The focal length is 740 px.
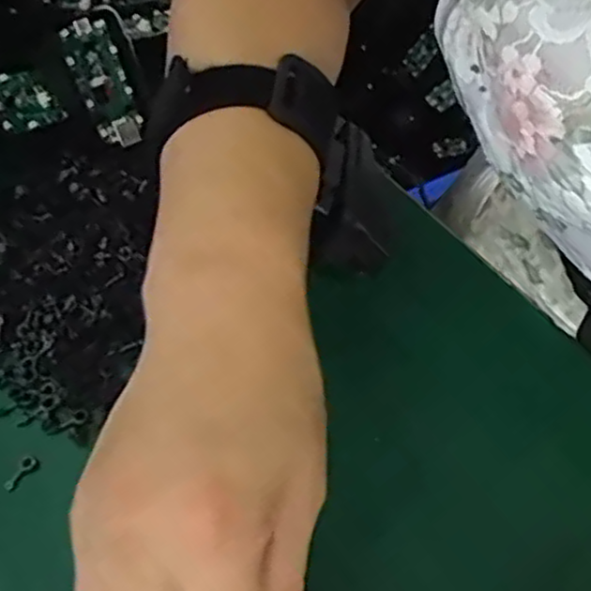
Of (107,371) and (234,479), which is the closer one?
(234,479)

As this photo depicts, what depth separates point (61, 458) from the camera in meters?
0.298

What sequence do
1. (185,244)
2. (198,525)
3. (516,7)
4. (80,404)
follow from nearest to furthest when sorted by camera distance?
1. (198,525)
2. (516,7)
3. (185,244)
4. (80,404)

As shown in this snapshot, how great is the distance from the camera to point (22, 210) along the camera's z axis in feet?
1.212

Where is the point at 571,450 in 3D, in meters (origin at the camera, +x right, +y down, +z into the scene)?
(0.112, 0.063, 0.295)

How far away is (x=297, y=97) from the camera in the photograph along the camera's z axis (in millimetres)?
267

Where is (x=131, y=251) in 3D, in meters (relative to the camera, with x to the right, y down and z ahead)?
(-0.076, -0.021, 0.350)

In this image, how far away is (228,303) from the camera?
0.221m

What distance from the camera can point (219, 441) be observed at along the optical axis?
19.0 centimetres

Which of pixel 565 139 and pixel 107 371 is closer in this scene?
pixel 565 139

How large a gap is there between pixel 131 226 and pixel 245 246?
0.484 feet

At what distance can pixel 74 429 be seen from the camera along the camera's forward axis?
30.3 cm

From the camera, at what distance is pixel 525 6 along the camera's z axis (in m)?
0.195

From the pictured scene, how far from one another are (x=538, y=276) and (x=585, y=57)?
14.1 cm

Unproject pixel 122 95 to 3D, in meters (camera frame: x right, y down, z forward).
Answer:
(-0.092, -0.107, 0.396)

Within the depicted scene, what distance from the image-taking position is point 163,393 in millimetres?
206

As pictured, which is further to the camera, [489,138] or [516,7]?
[489,138]

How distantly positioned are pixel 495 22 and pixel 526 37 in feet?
0.035

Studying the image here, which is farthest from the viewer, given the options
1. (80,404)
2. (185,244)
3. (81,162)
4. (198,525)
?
(81,162)

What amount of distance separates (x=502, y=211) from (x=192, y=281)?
0.609 ft

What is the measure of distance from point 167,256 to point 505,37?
0.120 m

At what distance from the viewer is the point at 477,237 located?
36.7 centimetres
